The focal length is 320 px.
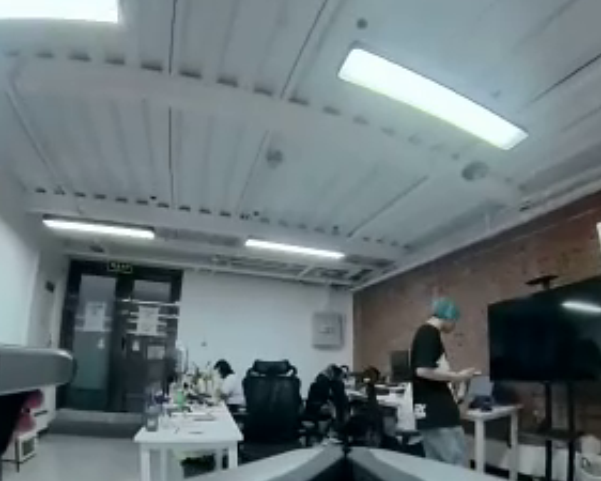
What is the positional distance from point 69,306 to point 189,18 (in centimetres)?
458.2

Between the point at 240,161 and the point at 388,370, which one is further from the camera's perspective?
the point at 388,370

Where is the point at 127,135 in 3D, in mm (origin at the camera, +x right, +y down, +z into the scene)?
(-1395, -865, 2515)

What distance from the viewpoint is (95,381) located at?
4211 millimetres

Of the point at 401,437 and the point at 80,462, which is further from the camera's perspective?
the point at 80,462

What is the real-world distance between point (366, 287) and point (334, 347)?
1118 millimetres

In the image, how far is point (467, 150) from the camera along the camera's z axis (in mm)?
2425

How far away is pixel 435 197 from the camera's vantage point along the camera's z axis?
3121 millimetres

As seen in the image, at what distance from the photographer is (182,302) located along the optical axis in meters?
4.673

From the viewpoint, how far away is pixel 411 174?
9.352 ft

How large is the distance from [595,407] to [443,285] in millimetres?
2117

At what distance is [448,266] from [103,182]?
3.852m

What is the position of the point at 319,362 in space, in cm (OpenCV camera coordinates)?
(27.4, 190.7, 482.2)

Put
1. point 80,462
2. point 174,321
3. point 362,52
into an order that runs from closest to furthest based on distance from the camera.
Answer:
1. point 362,52
2. point 80,462
3. point 174,321

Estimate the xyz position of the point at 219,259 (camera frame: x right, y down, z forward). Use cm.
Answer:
(-122.1, 27.2, 486.1)

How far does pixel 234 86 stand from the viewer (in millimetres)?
2047

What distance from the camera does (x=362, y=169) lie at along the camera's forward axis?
2.861 m

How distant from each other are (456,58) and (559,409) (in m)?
2.597

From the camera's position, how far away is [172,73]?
1.938 m

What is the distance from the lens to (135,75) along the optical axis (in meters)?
1.874

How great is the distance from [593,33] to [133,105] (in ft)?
9.509

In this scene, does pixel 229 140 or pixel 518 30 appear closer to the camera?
pixel 518 30

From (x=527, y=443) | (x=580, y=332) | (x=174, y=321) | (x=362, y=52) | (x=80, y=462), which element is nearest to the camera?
(x=362, y=52)
